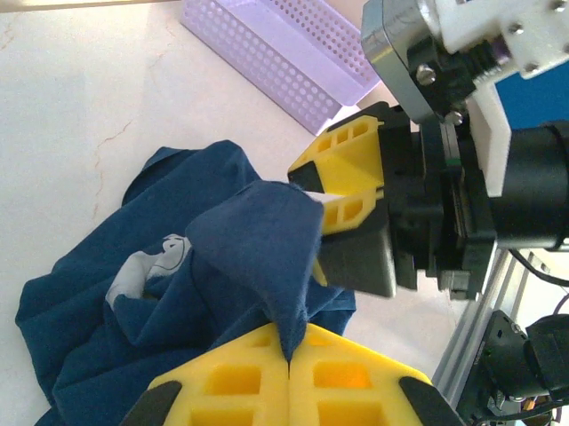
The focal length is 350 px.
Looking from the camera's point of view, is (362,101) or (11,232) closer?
(11,232)

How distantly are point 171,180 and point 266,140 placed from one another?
0.181 metres

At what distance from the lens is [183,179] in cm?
39.4

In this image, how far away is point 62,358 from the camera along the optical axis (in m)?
0.259

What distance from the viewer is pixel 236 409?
59mm

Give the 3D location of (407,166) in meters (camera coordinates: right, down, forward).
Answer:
(0.066, -0.025, 0.189)

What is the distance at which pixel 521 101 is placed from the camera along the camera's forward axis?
57.4cm

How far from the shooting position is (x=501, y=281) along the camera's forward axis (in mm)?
583

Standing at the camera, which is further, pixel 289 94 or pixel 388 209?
pixel 289 94

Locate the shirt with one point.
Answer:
(258,240)

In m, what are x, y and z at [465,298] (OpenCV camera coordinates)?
(0.081, 0.039, 0.156)

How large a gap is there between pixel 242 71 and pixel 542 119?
500 millimetres

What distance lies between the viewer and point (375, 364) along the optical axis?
0.069 metres

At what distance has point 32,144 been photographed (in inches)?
14.47

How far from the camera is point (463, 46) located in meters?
0.107

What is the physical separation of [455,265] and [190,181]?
31.6cm

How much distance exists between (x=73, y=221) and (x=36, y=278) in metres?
0.064

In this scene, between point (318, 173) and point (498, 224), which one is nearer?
point (498, 224)
